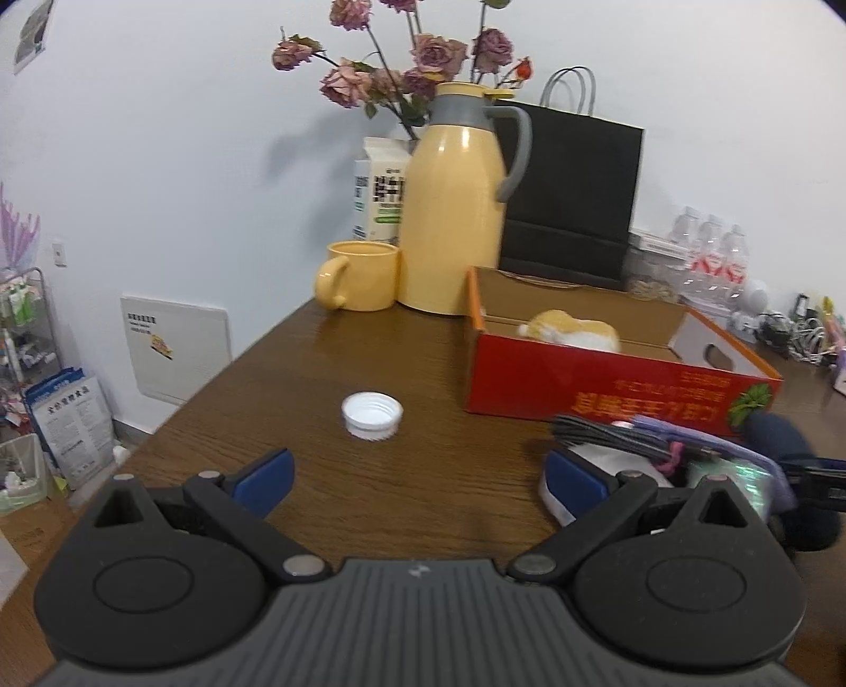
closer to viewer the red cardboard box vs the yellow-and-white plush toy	the red cardboard box
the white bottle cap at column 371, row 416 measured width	41 mm
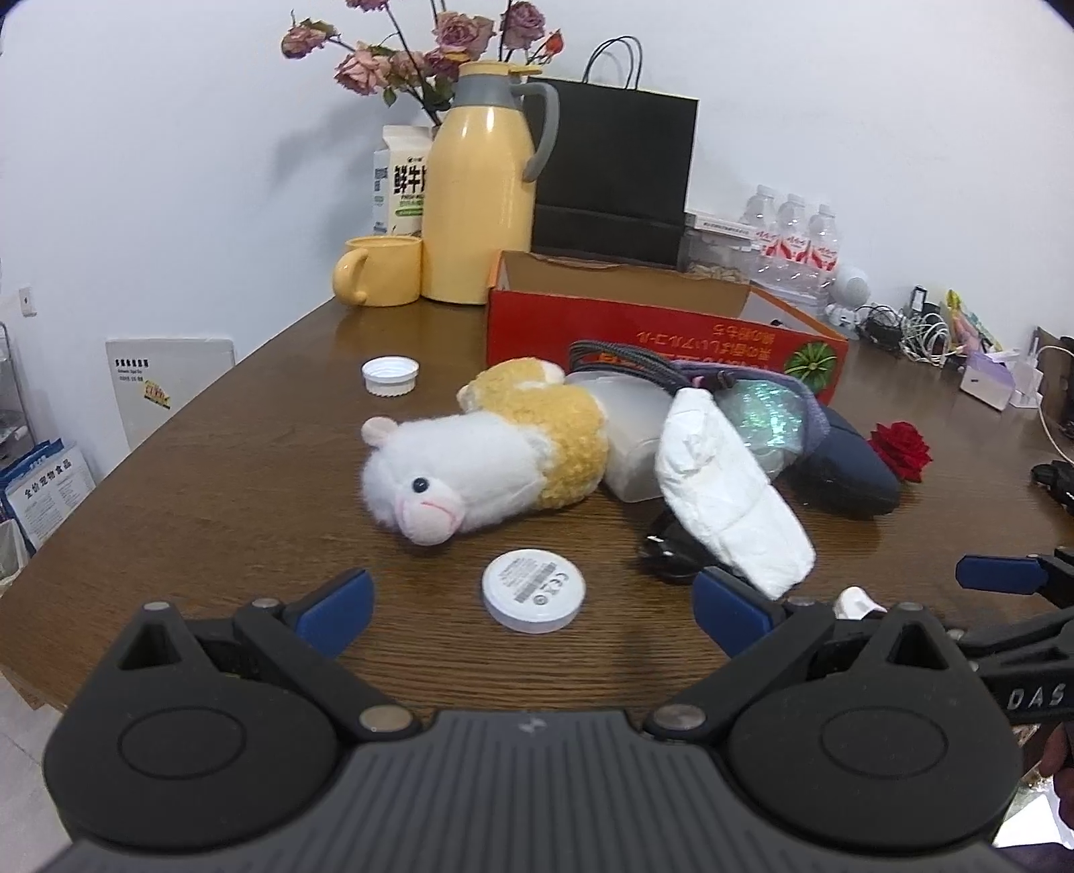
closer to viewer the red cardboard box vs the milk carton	the red cardboard box
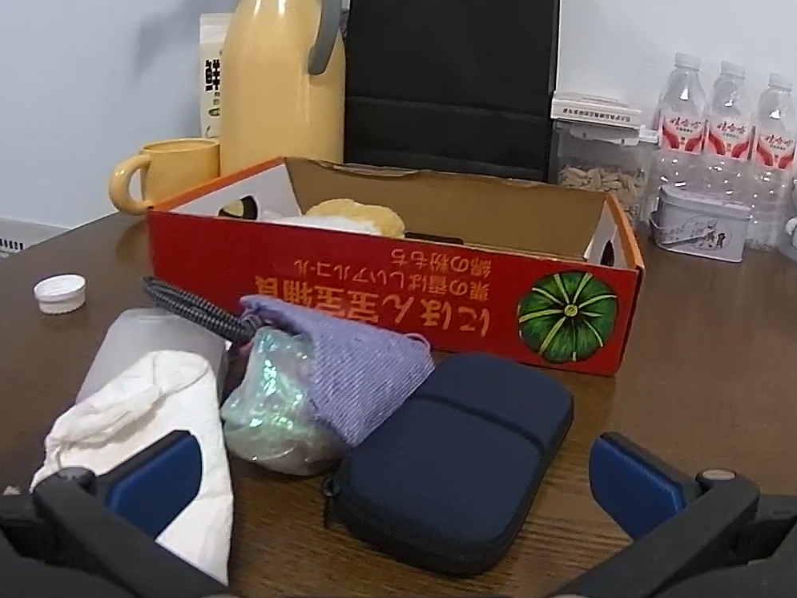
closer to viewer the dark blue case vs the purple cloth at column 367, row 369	the dark blue case
